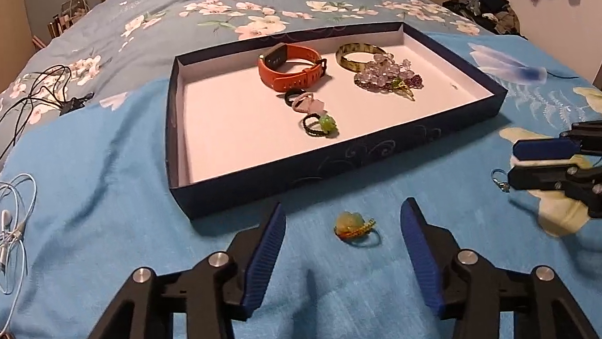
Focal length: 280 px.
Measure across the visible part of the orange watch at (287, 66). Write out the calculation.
Physical size ≈ 6.7 cm
Edge pixels: (259, 72), (326, 60)
Size in the image = √((326 − 259)² + (72 − 60)²) = 68 px
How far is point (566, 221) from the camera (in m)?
0.16
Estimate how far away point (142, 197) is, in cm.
15.3
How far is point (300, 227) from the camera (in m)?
0.16
